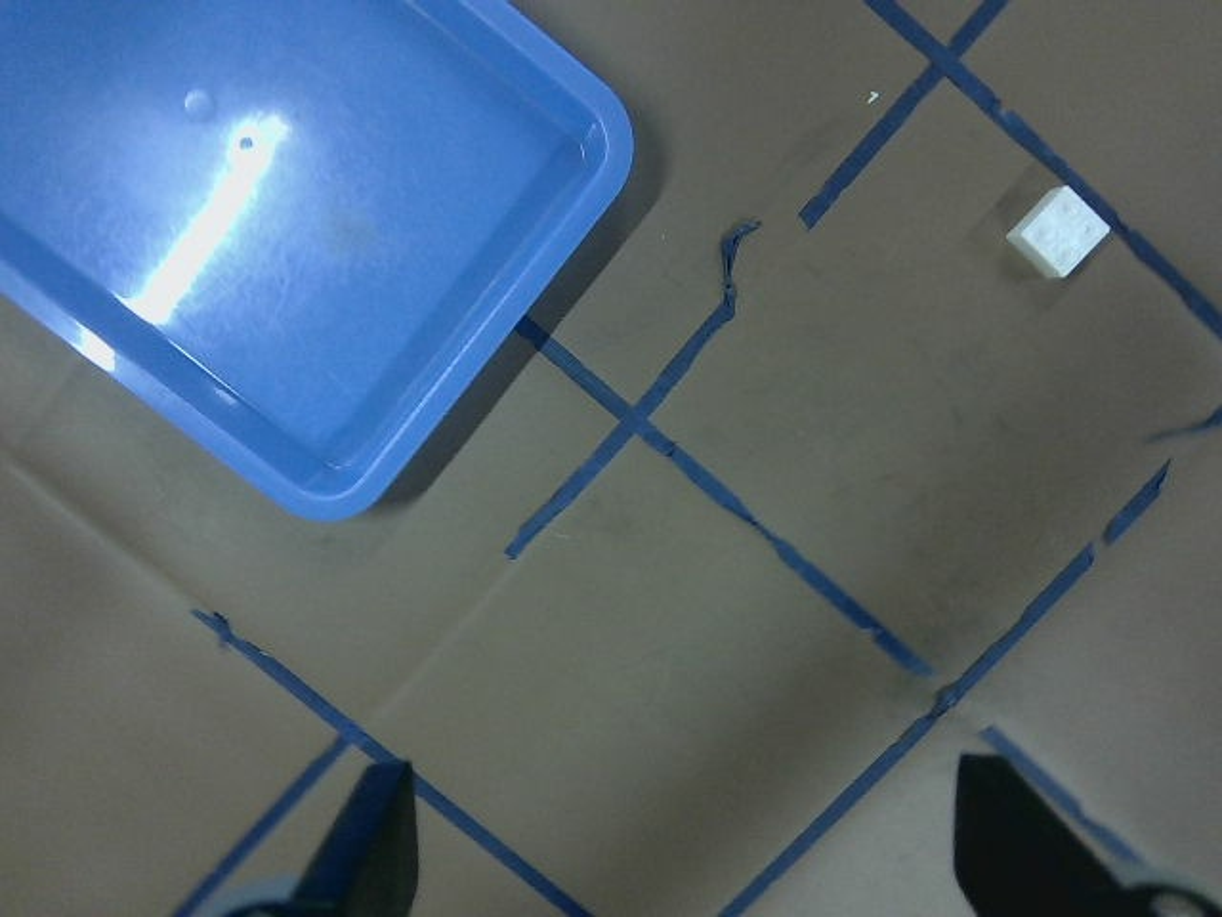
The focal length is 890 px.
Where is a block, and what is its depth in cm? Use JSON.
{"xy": [1062, 230], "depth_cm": 43.6}
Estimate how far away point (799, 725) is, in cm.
50.2
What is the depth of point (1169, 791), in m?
0.506
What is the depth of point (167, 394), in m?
0.449
